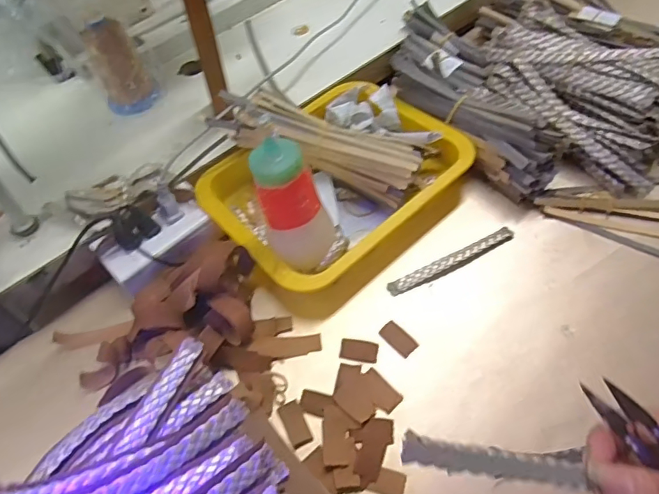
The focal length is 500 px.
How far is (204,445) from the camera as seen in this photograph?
285 mm

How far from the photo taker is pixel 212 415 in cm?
29.6

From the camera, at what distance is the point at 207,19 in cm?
47.7

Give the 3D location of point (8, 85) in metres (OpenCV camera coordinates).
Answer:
(-0.448, -0.226, 0.669)

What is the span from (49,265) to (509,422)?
453mm

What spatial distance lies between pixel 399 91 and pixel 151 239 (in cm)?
32.6

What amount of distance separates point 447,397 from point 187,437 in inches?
8.84

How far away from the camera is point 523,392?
0.42 m

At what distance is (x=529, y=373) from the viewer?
0.43 metres

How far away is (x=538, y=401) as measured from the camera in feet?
1.38

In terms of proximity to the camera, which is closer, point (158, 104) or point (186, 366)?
point (186, 366)

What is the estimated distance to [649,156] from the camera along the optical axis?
0.54m

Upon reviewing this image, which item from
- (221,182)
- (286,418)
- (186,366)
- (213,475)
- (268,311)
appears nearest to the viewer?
(213,475)

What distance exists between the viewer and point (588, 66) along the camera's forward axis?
1.686 ft

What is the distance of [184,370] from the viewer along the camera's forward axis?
11.85 inches

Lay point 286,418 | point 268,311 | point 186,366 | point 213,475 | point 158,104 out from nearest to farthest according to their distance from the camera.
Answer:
point 213,475 < point 186,366 < point 286,418 < point 268,311 < point 158,104

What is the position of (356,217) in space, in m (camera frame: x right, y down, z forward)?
(0.029, -0.031, 0.537)

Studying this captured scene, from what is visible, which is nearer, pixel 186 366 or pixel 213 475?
pixel 213 475

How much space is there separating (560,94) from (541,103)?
2.2cm

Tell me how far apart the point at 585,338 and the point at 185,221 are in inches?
15.23

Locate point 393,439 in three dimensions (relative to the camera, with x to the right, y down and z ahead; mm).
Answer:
(50, 153, 399)

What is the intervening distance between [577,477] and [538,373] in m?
0.18

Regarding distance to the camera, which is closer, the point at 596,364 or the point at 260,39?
the point at 596,364
